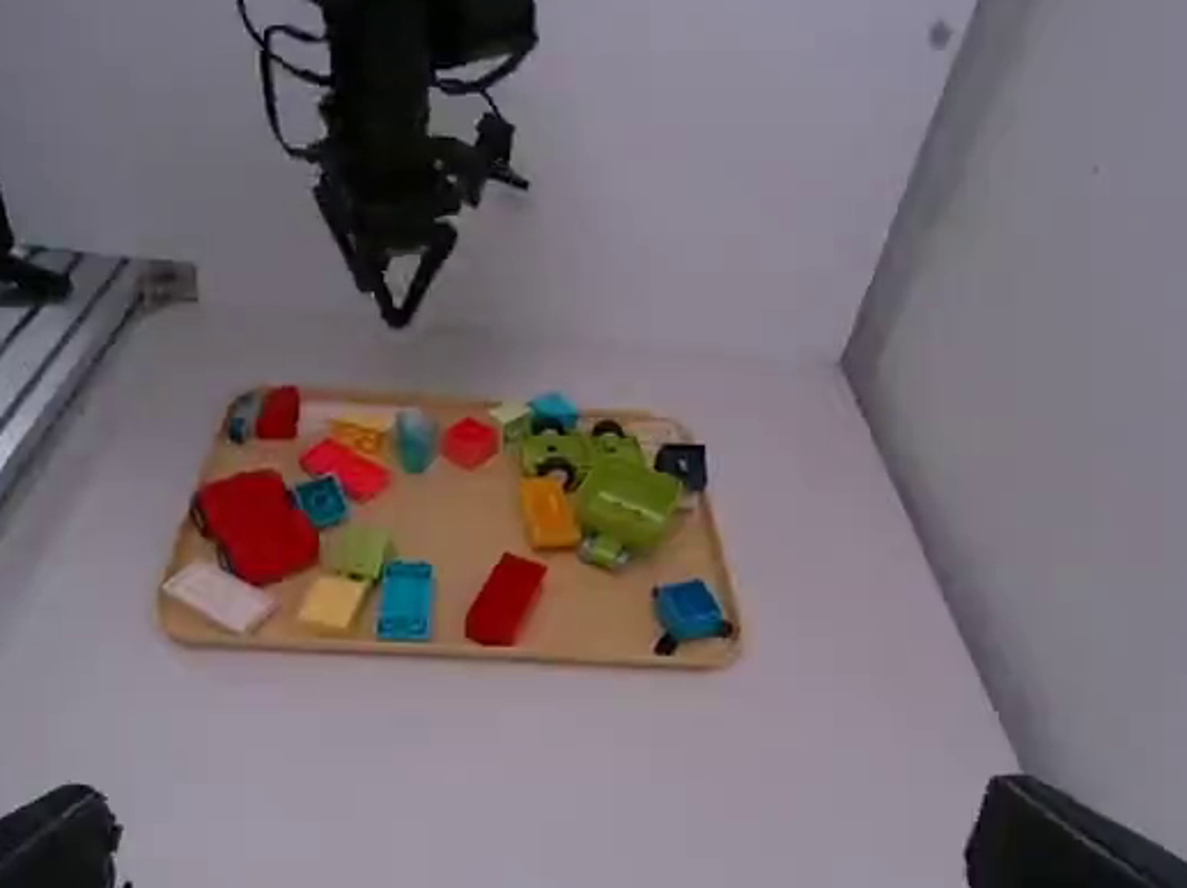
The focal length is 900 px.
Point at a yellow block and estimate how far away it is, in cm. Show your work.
Pixel: (334, 600)
Edges: (319, 632), (342, 579)
Size in the image = √((342 − 319)² + (632 − 579)²) = 58 px
True size ≈ 3.8 cm
Depth = focal length × true size ÷ size in the image = 900 × 3.8 ÷ 58 = 59.0 cm
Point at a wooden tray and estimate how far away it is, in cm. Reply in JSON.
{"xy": [451, 515], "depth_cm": 66.0}
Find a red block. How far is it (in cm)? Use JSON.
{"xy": [497, 616], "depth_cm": 56.6}
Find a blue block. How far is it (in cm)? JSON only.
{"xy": [405, 618], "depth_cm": 56.0}
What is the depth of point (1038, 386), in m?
0.615
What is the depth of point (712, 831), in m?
0.500
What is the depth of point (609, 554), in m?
0.627
